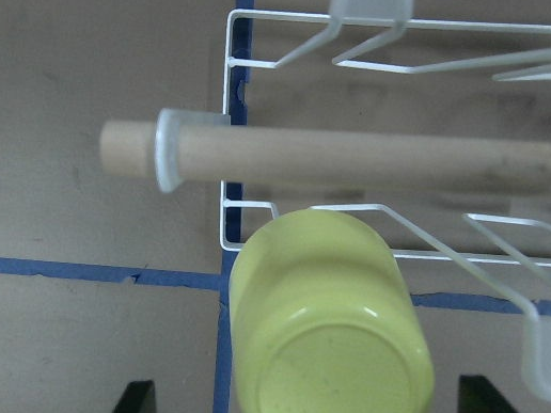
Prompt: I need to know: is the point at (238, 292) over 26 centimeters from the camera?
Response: no

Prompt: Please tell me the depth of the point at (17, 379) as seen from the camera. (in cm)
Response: That's 31.1 centimeters.

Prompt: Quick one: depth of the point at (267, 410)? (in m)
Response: Maybe 0.138 meters.

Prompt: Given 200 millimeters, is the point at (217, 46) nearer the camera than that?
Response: no

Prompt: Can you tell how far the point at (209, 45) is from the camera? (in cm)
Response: Depth: 27.5 centimeters.

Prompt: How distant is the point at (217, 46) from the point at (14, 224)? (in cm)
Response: About 16.0 centimeters, straight-line.

